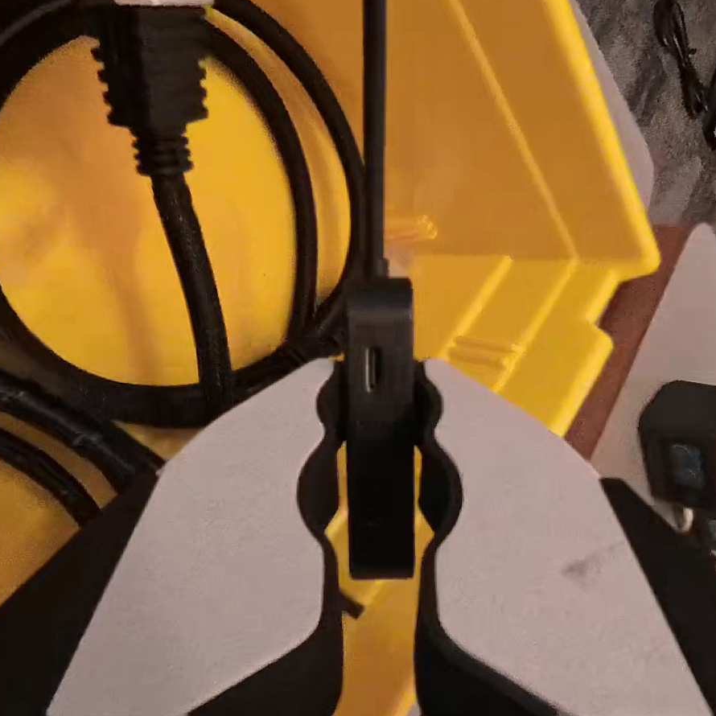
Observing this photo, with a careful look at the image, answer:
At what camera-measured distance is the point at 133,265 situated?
0.203 meters

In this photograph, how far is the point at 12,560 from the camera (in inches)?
7.43

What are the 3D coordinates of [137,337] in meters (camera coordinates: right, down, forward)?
(-0.068, -0.005, 0.206)

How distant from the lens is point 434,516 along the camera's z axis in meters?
0.103

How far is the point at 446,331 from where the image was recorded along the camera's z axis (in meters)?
0.230

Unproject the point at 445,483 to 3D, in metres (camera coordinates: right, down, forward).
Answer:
(0.014, 0.020, 0.096)

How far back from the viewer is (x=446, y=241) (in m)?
0.252

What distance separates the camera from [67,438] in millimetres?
126

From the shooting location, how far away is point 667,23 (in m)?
1.674

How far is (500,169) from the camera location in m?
0.210

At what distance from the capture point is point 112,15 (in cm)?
12.4
